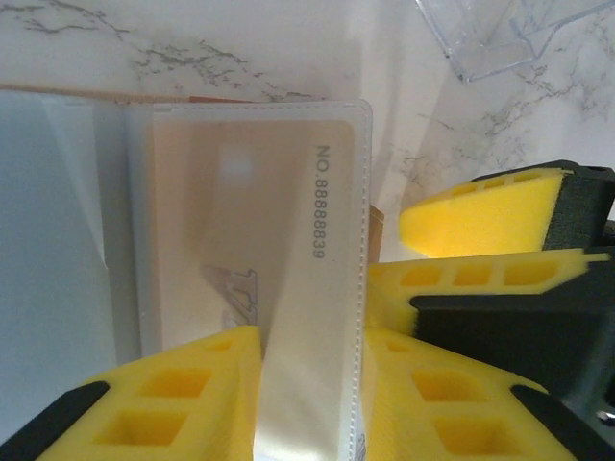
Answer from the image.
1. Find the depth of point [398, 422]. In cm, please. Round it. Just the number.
6
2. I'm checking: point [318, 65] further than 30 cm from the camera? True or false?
false
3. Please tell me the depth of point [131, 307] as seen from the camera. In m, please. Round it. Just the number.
0.09
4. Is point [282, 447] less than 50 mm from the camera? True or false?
false
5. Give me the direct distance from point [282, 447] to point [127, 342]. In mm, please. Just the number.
48
